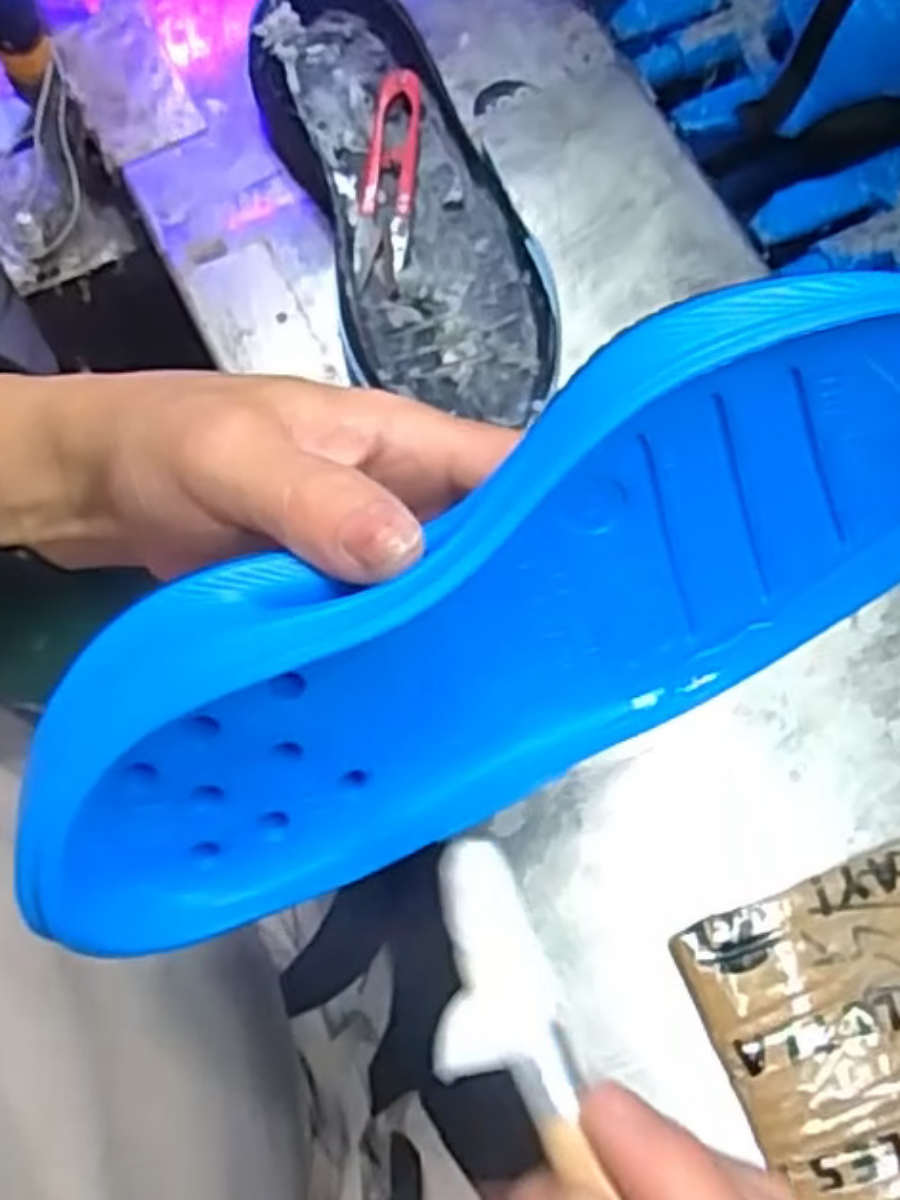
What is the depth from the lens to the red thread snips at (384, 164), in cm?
49.2
